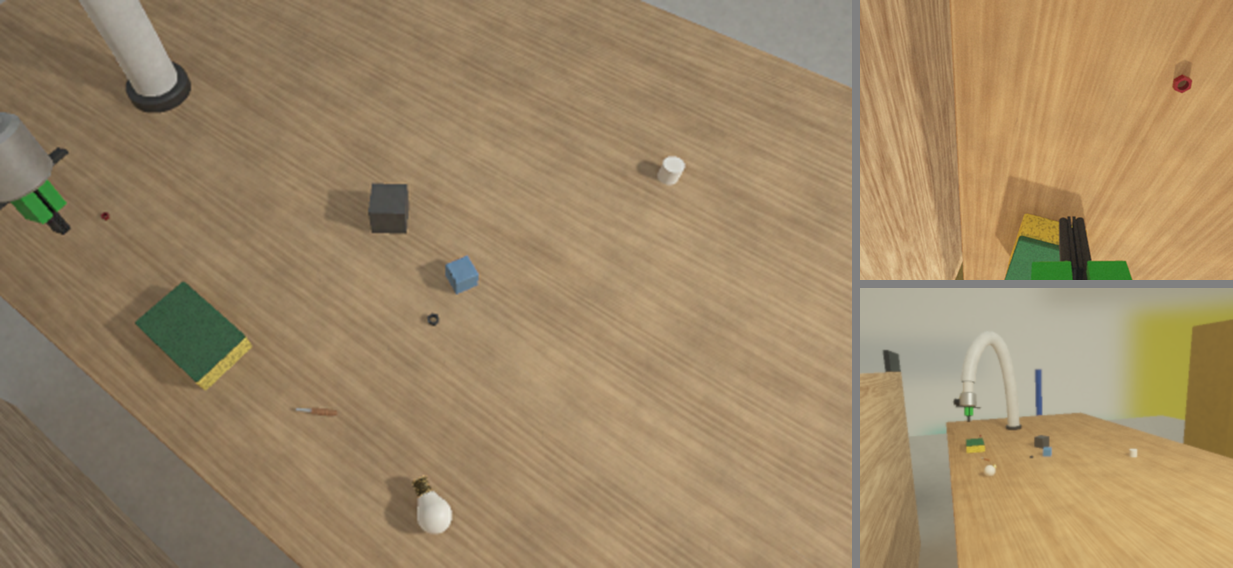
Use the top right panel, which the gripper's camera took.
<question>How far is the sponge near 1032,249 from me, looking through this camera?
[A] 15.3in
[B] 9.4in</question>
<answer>B</answer>
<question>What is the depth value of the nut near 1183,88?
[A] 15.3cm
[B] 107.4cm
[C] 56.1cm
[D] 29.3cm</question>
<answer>A</answer>
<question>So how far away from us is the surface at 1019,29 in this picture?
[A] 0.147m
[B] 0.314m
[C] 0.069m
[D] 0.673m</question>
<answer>A</answer>
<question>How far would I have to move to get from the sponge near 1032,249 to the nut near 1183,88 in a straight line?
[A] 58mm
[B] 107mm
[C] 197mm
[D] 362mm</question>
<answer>C</answer>
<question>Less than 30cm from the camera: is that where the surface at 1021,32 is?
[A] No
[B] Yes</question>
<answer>B</answer>
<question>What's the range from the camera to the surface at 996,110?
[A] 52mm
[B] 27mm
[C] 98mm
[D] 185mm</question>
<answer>D</answer>
